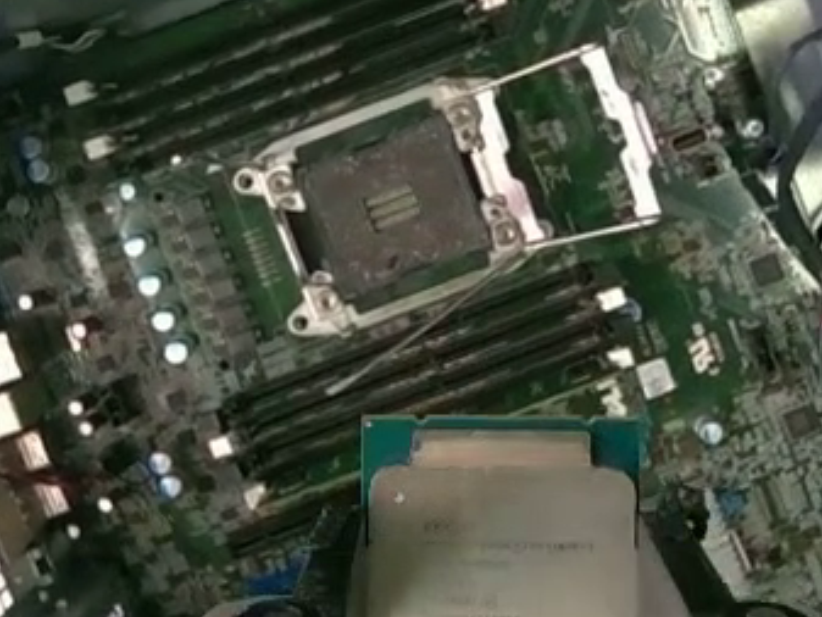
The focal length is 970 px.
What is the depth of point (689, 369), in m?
0.362
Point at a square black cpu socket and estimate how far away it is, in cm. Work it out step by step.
Position in the image: (391, 201)
Edge pixels: (312, 237), (471, 180)
Size in the image = √((471 − 312)² + (237 − 180)²) = 169 px
True size ≈ 6.2 cm
Depth = focal length × true size / size in the image = 970 × 6.2 / 169 = 35.6 cm
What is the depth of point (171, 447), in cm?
35.8
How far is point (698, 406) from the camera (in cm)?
36.2
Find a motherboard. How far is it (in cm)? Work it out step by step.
Position in the image: (435, 176)
Edge pixels: (75, 474), (771, 234)
Size in the image = √((771 − 75)² + (474 − 234)²) = 736 px
True size ≈ 27.4 cm
Depth = focal length × true size / size in the image = 970 × 27.4 / 736 = 36.1 cm
